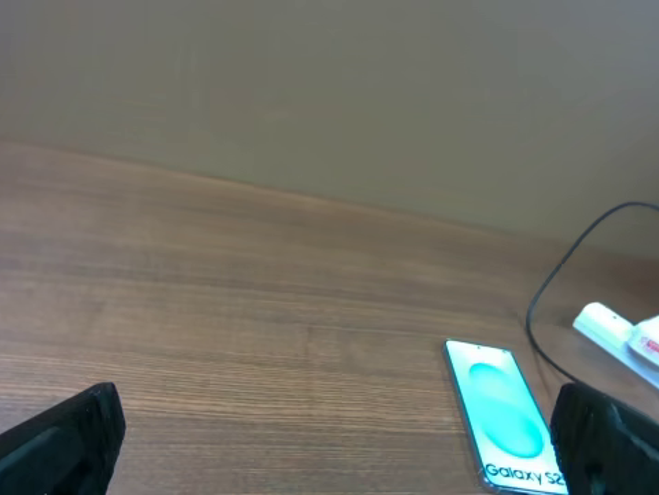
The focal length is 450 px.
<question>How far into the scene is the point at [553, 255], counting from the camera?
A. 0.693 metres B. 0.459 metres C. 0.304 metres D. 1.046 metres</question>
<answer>A. 0.693 metres</answer>
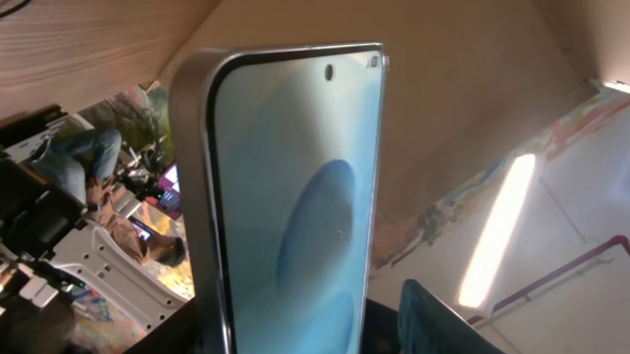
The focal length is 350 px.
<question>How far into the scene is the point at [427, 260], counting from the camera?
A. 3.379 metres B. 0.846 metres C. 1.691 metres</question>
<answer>A. 3.379 metres</answer>
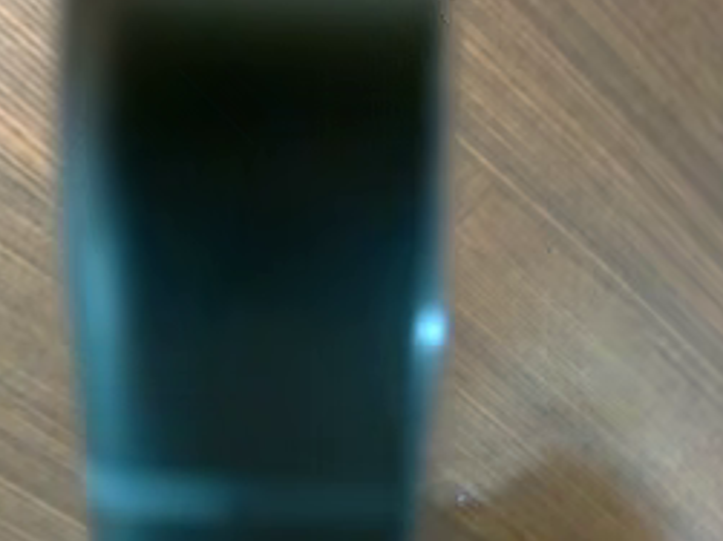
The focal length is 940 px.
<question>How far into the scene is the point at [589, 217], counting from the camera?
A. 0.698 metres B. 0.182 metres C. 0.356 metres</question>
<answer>C. 0.356 metres</answer>
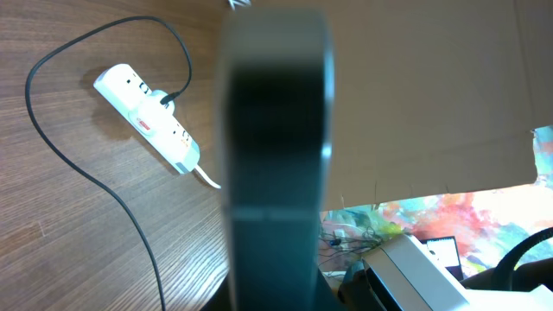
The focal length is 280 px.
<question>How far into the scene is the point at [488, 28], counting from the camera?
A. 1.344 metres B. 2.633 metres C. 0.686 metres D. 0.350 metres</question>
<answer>C. 0.686 metres</answer>
